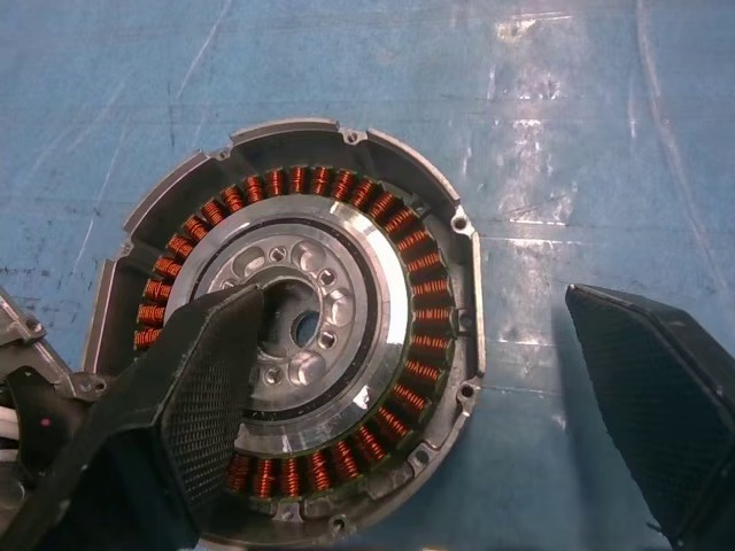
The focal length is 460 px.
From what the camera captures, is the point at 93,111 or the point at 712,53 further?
the point at 93,111

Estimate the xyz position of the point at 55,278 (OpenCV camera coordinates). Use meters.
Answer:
(-0.107, 0.001, 0.153)

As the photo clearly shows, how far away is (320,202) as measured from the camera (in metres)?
0.109

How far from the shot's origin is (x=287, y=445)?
3.77 inches

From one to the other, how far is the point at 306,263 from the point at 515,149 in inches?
2.78

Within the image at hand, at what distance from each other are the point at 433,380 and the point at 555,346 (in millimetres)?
38

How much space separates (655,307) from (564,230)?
0.160 feet

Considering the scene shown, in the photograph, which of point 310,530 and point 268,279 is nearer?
point 310,530

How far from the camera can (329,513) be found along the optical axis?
9.1cm

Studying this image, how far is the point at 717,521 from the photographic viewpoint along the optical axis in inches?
2.31

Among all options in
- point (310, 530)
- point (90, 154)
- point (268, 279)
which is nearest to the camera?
point (310, 530)

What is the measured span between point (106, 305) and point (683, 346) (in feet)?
0.393

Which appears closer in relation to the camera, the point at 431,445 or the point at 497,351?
the point at 431,445

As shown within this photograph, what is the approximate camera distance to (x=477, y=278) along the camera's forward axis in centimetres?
9.8

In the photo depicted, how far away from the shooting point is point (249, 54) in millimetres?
162

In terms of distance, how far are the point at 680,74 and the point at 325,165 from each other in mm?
104

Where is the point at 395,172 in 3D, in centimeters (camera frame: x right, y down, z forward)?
(0.7, -2.6, 11.5)

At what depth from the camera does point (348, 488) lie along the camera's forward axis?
0.301ft

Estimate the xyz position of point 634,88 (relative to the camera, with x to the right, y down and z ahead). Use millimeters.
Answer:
(77, -54, 128)

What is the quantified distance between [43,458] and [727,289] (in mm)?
154

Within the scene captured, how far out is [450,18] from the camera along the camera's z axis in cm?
15.1

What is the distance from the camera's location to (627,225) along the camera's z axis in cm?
11.8

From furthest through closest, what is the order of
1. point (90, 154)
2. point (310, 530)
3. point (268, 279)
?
point (90, 154), point (268, 279), point (310, 530)
